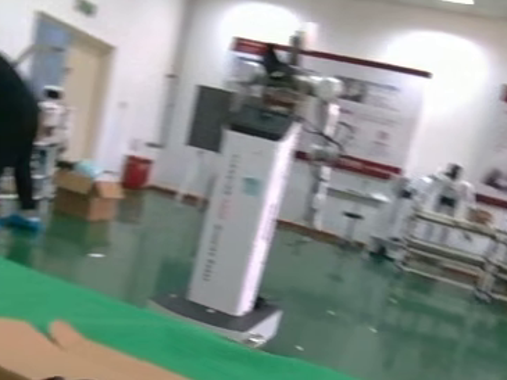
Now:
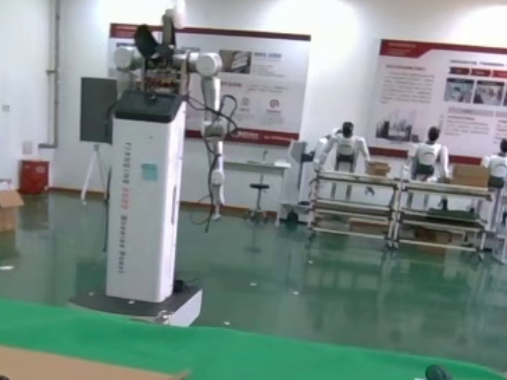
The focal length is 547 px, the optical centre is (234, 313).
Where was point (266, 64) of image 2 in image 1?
[381, 96]
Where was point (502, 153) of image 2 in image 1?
out of view
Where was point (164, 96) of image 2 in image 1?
[279, 115]
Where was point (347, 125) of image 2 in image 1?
[455, 168]
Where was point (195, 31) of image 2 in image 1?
[316, 54]
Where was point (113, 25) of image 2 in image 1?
[237, 39]
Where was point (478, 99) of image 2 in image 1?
out of view
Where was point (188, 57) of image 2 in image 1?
[308, 80]
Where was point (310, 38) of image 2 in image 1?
[431, 75]
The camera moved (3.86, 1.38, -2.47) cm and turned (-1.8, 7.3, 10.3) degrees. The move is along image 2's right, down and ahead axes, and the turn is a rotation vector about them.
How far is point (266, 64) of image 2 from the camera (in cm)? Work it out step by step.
Same point in image 1: (381, 96)
Lens distortion: small
With the camera's turn undone = (381, 96) rotated by (1.8, -7.3, -10.3) degrees = (268, 64)
Disparity in x = 268 - 266 = 2 px, too small to triangulate
Estimated depth: about 623.2 cm
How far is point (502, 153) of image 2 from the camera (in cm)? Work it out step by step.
Same point in image 1: out of view, so can't triangulate
Estimated depth: about 605.2 cm
